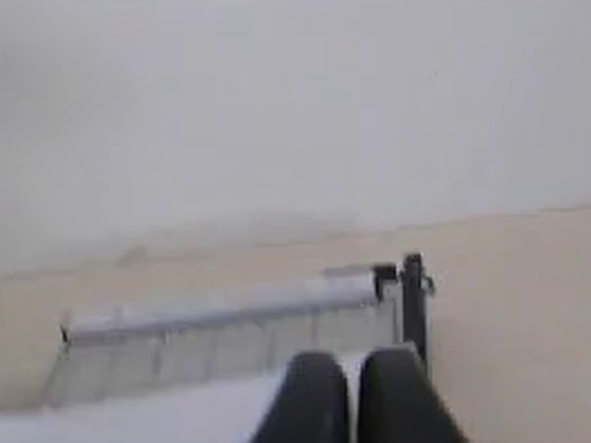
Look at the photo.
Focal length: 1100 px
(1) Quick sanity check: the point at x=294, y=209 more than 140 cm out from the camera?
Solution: No.
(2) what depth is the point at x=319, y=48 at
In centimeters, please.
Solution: 67.4
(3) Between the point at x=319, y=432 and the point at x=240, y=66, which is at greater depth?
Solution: point at x=240, y=66
